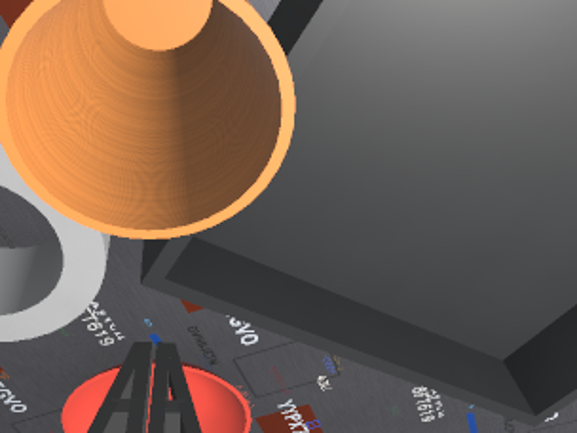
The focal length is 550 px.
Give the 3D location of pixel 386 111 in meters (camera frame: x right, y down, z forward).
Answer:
(0.040, -0.046, 0.254)

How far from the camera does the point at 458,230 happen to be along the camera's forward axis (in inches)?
11.97

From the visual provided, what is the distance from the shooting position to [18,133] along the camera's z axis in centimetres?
12.2

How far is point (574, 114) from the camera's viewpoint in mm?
273

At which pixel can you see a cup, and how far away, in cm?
(145,92), 19.2 cm

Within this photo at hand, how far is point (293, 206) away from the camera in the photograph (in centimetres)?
27.7

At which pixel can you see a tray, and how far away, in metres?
[511,111], 0.266 metres

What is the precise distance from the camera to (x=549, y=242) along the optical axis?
12.56 inches

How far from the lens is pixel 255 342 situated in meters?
0.338

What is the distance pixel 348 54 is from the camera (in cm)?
23.5

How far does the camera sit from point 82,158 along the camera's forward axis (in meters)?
0.148
